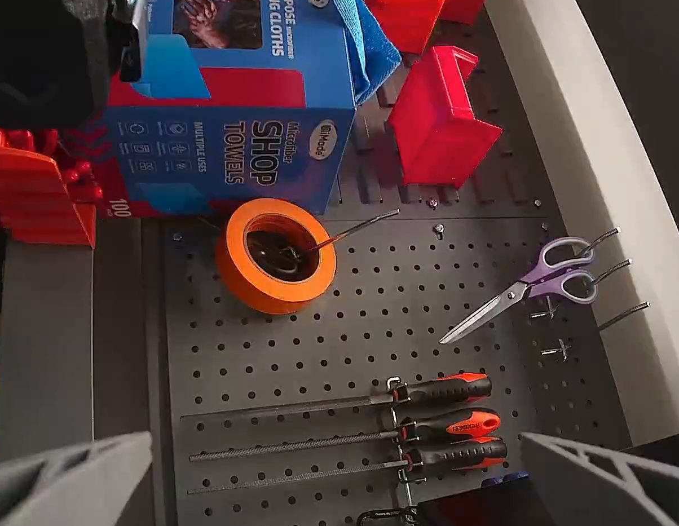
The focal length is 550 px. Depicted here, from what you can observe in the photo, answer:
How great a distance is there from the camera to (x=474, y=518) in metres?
0.332

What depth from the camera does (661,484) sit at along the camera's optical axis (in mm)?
75

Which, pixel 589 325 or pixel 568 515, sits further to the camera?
pixel 589 325

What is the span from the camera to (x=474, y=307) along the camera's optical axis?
624 mm

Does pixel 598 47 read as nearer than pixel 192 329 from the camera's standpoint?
No

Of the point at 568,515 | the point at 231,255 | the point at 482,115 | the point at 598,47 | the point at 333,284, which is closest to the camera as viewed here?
the point at 568,515

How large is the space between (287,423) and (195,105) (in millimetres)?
297

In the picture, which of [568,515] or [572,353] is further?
[572,353]

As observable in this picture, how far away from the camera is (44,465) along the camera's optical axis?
0.293ft

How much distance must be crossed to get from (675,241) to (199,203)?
0.654 metres

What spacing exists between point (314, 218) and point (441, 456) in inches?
11.21

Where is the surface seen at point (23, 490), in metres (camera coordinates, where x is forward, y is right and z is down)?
(0.085, -0.053, 0.038)

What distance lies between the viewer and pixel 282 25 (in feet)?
1.533

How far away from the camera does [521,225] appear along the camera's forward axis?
693mm

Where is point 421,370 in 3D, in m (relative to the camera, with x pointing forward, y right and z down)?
(0.575, 0.087, 0.113)

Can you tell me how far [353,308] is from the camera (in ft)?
1.925

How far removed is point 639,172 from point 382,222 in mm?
438

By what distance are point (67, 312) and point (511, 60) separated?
0.722 metres

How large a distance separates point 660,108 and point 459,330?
46.7 cm

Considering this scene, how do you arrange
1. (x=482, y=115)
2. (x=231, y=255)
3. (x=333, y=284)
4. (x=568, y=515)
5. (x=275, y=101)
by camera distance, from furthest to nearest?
1. (x=482, y=115)
2. (x=333, y=284)
3. (x=231, y=255)
4. (x=275, y=101)
5. (x=568, y=515)

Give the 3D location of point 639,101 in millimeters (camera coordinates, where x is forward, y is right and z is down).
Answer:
(751, 425, -233)

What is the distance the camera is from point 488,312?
53.1cm

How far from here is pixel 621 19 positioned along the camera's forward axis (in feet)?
2.553
